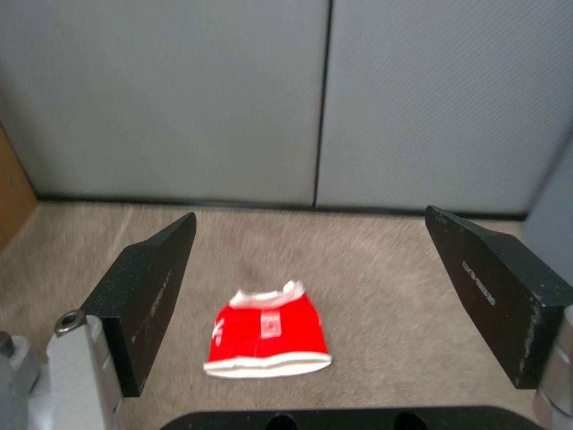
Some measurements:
1. Along the viewing direction, how far away is the spot at [254, 321]? Round it.
about 41 cm
2. Along the viewing direction, how far away is the carton at pixel [267, 338]? Round it.
about 40 cm
3. Along the viewing direction, how far away is the spot at [448, 355]? Round it.
about 42 cm
